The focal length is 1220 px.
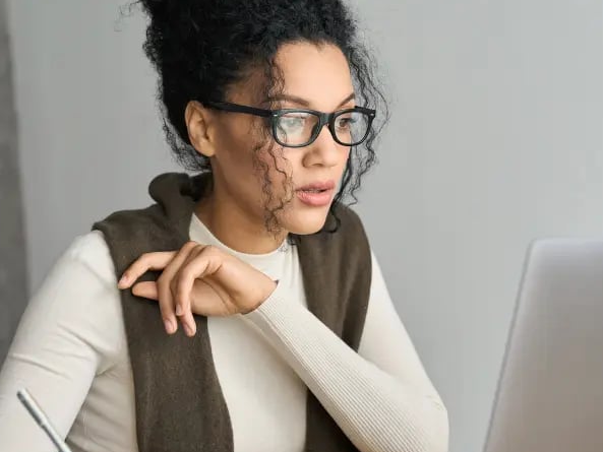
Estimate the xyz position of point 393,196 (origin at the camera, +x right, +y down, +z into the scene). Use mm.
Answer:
(223, -72, 2976)

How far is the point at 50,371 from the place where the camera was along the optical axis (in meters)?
1.45

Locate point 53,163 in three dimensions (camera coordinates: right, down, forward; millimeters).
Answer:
(-765, -194, 3817)

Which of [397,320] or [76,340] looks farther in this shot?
[397,320]

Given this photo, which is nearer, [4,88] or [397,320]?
[397,320]

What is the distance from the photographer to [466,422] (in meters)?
2.86

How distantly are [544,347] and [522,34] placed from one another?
1.89 metres

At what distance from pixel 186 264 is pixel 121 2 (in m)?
2.23

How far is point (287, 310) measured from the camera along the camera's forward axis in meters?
1.57

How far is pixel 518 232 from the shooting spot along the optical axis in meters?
2.75

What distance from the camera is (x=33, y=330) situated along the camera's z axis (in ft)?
4.80

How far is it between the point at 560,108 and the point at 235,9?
48.5 inches

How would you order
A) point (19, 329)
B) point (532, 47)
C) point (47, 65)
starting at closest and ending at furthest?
point (19, 329) → point (532, 47) → point (47, 65)

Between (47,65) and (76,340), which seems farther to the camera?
(47,65)

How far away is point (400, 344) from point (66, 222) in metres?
2.22

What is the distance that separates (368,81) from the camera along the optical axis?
1.83 metres

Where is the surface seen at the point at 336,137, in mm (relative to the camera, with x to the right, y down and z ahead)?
(44, -113, 1562)

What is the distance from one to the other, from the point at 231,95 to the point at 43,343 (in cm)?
41

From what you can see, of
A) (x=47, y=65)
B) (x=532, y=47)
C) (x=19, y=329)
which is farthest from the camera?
(x=47, y=65)

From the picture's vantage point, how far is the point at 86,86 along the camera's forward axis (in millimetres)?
3687

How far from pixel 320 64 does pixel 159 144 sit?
1.92m

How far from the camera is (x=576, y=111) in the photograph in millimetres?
2643

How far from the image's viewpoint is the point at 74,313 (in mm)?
1496
